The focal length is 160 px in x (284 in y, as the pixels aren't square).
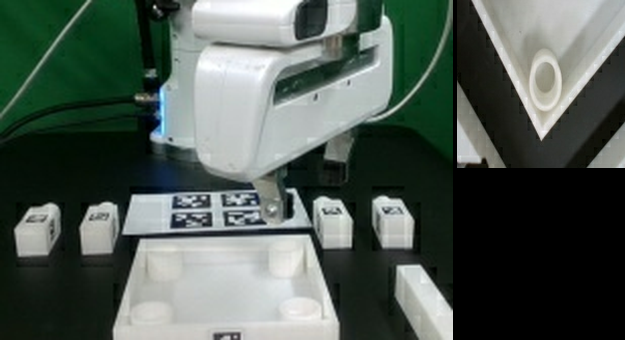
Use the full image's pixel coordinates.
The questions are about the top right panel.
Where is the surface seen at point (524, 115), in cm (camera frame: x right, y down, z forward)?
(-2.0, 2.2, 20.3)

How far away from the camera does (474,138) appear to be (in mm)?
181

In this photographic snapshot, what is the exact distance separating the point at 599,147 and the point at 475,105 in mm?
160

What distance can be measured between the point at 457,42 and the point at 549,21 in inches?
4.12

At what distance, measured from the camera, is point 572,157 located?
0.703ft

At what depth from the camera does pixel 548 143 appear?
211 millimetres

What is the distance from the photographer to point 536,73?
0.190m

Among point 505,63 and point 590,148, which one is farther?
point 590,148

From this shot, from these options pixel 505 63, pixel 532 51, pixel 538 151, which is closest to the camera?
pixel 505 63

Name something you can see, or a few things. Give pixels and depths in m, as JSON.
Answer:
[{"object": "round socket", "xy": [545, 81], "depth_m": 0.193}]

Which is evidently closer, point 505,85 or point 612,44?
point 612,44

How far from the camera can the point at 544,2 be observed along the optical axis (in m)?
0.182

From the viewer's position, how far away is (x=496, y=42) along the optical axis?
0.165 meters

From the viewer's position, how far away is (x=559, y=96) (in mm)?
182

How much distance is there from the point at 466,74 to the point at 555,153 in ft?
0.397

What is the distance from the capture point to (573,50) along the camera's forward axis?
0.192m

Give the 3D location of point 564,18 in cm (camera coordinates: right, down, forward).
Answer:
(2.6, -4.2, 18.5)

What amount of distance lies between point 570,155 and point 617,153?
56 millimetres
